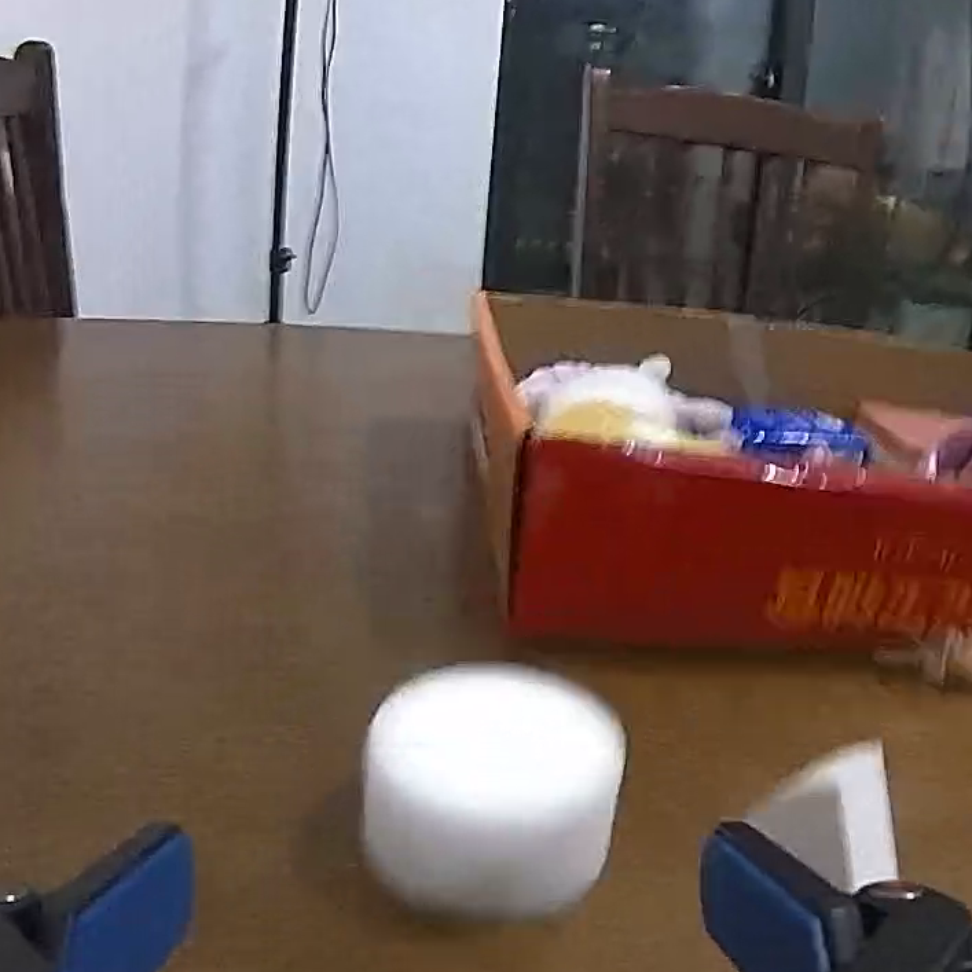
Estimate the width of the white cylinder: is it below 4 centimeters? Answer: No
On screen, must the red cardboard box at column 628, row 547 move down or up to reach the white cylinder? Answer: Down
Toward the red cardboard box at column 628, row 547: does the white cylinder go closer to the camera or farther from the camera? Answer: Farther
